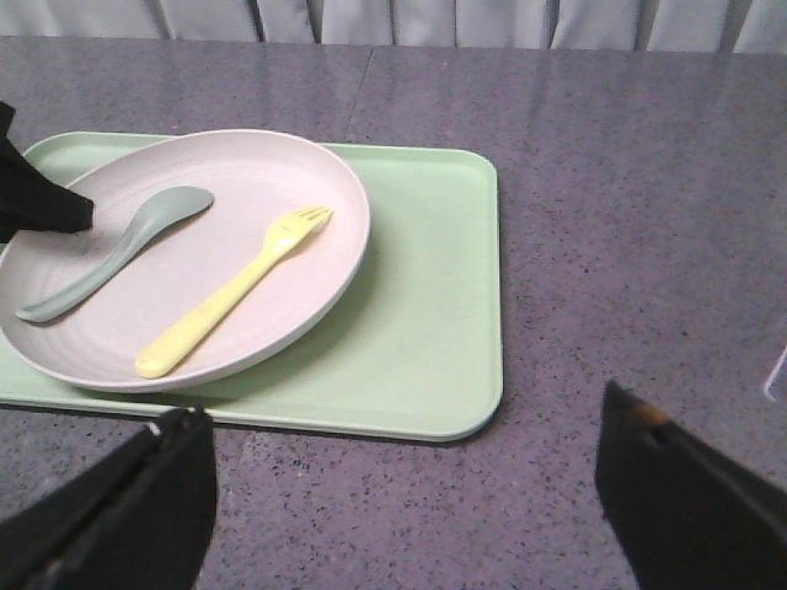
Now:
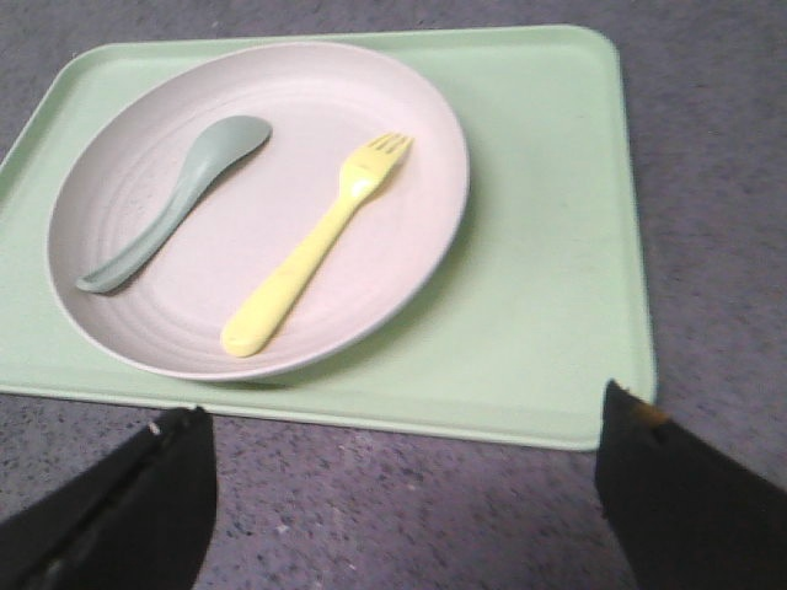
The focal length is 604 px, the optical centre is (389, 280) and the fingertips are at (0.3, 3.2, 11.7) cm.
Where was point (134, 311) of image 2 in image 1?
[64, 340]
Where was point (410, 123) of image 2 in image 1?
[331, 199]
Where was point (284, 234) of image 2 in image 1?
[209, 281]
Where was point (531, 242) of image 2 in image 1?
[420, 297]
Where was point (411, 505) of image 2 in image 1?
[297, 488]
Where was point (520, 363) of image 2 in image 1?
[400, 381]
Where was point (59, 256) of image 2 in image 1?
[5, 290]
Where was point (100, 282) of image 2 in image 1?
[38, 312]
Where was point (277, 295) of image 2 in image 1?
[191, 329]
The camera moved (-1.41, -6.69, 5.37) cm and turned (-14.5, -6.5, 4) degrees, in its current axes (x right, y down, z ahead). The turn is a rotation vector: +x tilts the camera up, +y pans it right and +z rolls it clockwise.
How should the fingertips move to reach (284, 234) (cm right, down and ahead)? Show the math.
In image 1: (209, 281)
Lens distortion: small
With the camera's turn undone = (209, 281) rotated by (14.5, 6.5, -4) degrees = (273, 137)
Parallax in y = 137 − 234 = -97 px
Pixels from centre = 137 − 280 = -143 px
Depth = (focal length × move down − pixels from centre × move ahead) ÷ parallax = (604 × (-6.69) − (-143) × 5.37) ÷ (-97) = (-4040.76 − (-767.91)) ÷ (-97) = -3272.85 ÷ (-97) = 33.7 cm
Right of the camera = (x − centre x) × depth ÷ focal length = (284 − 389) × 33.7 ÷ 604 = -5.9 cm
Down from the camera = (y − centre y) × depth ÷ focal length = (234 − 280) × 33.7 ÷ 604 = -2.6 cm
Offset = (right, down, depth) − fingertips = (-5.9, -2.6, 33.7) − (0.3, 3.2, 11.7) = (-6.2, -5.8, 22.0) cm
Would closing now pinch that exact spot? no
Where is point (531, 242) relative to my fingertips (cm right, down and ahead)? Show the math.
In image 1: (420, 297)
Lens distortion: small
With the camera's turn undone = (420, 297) rotated by (14.5, 6.5, -4) degrees = (487, 136)
Parallax in y = 136 − 242 = -106 px
Pixels from centre = 136 − 280 = -144 px
Depth = (focal length × move down − pixels from centre × move ahead) ÷ parallax = (604 × (-6.69) − (-144) × 5.37) ÷ (-106) = (-4040.76 − (-773.28)) ÷ (-106) = -3267.48 ÷ (-106) = 30.8 cm
Right of the camera = (x − centre x) × depth ÷ focal length = (531 − 389) × 30.8 ÷ 604 = 7.2 cm
Down from the camera = (y − centre y) × depth ÷ focal length = (242 − 280) × 30.8 ÷ 604 = -1.9 cm
Offset = (right, down, depth) − fingertips = (7.2, -1.9, 30.8) − (0.3, 3.2, 11.7) = (6.9, -5.1, 19.1) cm
Would closing now pinch that exact spot? no
